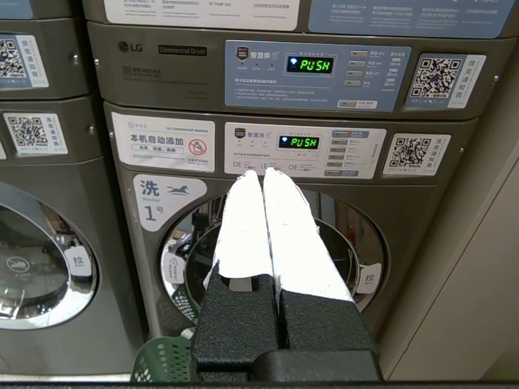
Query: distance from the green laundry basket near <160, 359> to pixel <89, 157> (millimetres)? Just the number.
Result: 651
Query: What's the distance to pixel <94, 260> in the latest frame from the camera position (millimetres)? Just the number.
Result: 848
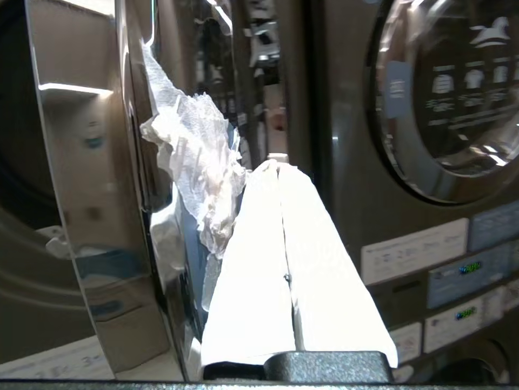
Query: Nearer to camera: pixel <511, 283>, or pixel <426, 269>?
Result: pixel <426, 269>
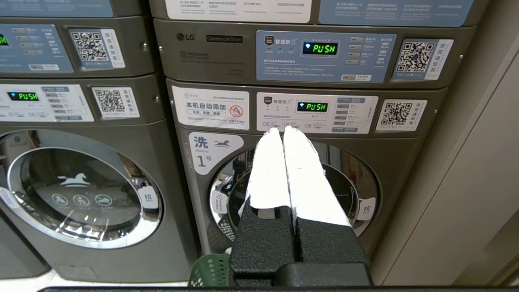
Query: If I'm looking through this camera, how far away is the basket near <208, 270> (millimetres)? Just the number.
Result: 1029
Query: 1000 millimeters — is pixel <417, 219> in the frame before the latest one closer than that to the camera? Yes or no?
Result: yes
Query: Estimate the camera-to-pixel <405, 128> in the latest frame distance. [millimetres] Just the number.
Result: 664
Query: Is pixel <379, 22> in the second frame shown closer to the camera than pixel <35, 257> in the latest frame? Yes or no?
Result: yes
